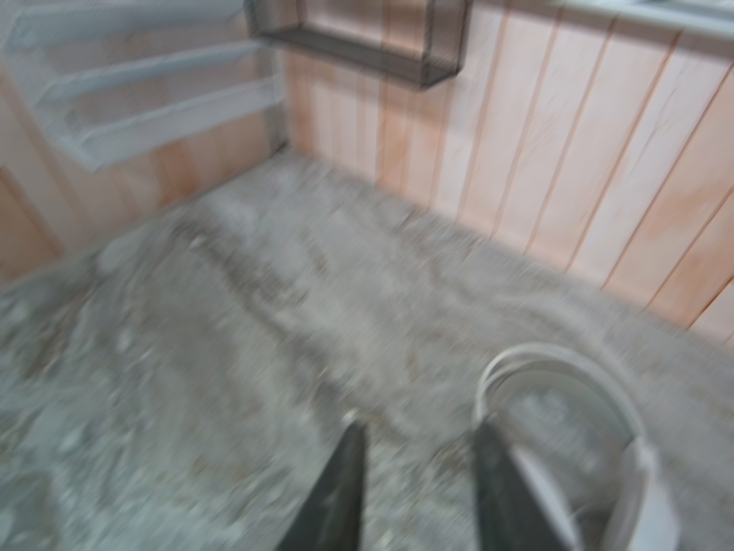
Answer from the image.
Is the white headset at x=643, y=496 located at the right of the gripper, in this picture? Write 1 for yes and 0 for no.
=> 1
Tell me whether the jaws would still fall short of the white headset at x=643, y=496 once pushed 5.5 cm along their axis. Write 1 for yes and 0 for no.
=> 1
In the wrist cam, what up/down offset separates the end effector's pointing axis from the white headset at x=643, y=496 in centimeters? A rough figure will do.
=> Nudge it 22 cm down.
